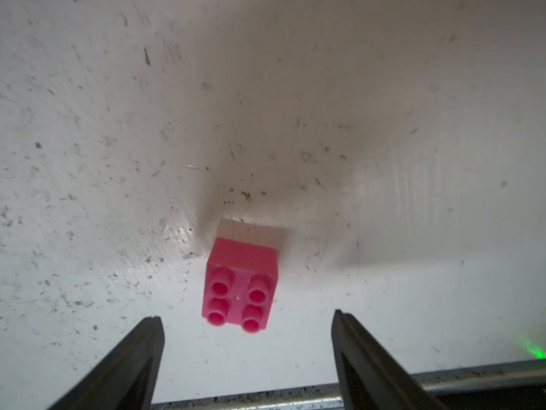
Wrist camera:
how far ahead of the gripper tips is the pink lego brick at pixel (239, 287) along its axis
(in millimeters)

14 millimeters

